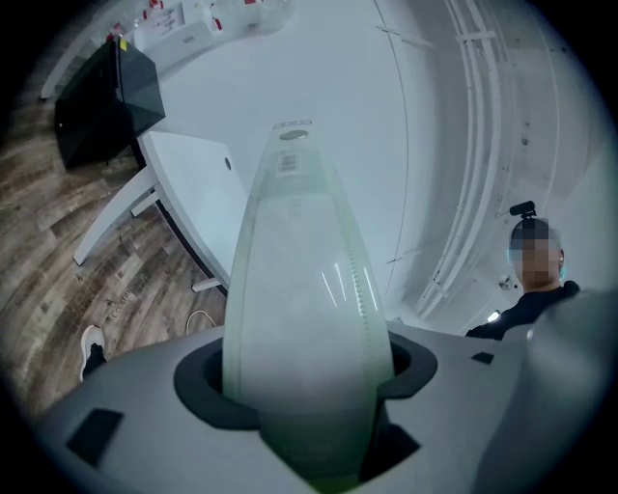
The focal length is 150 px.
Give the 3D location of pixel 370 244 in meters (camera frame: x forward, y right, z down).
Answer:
(1.463, 0.650, -0.040)

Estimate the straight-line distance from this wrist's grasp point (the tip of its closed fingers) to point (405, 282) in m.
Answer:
2.55

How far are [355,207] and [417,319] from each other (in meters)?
2.53

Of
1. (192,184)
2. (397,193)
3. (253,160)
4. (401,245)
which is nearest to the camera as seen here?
(192,184)

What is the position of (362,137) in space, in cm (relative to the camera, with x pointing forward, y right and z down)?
(89.0, 40.0, -82.3)

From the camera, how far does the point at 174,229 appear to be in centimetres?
110.9

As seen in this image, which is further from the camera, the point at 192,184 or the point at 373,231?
the point at 373,231

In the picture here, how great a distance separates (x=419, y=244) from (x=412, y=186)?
855 millimetres

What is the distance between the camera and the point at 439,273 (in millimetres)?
1556

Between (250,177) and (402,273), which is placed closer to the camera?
(250,177)

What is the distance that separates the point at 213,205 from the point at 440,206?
218.3 cm

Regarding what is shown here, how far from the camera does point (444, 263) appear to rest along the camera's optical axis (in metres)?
1.43

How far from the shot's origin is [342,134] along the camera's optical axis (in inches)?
33.99

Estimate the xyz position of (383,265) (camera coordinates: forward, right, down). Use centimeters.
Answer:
(170.6, 94.6, 22.0)

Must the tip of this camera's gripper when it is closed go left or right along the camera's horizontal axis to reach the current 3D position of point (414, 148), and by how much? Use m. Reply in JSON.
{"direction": "right", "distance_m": 0.931}

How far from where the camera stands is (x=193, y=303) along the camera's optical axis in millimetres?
1143

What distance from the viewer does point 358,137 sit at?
88.7cm

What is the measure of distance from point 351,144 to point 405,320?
2.84 m

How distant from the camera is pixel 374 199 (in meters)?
1.19

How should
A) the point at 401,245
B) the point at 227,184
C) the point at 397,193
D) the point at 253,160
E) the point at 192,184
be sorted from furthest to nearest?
the point at 401,245
the point at 397,193
the point at 253,160
the point at 227,184
the point at 192,184

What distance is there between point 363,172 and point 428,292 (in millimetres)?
2128

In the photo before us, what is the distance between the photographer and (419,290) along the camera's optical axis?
2.42m

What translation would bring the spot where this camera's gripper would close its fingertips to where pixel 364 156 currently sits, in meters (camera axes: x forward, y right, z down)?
(0.864, 0.423, -0.760)

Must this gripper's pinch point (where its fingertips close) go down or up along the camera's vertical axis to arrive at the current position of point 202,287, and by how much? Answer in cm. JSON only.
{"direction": "down", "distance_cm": 32.0}

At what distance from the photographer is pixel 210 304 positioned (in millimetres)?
1369

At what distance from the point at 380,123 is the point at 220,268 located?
137.4 cm
